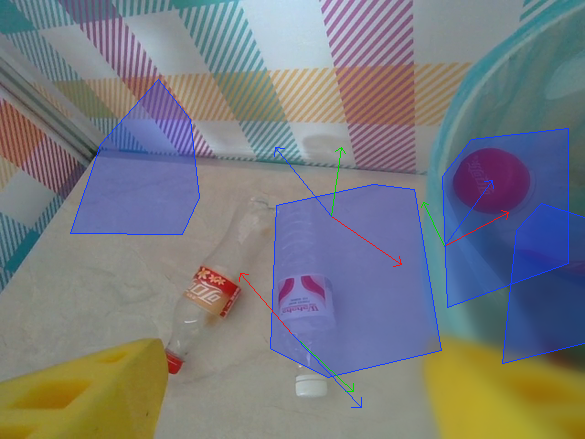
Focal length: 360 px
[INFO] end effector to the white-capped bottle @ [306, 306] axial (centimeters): 23.5
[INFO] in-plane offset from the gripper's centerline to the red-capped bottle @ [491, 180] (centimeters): 9.0 right, 1.7 up
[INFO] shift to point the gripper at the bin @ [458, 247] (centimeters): 5.7 right, 1.0 up
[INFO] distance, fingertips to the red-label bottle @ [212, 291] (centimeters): 35.7
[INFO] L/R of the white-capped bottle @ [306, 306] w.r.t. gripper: right
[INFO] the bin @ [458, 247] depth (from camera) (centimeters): 12.4
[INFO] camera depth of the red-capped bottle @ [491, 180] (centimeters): 16.2
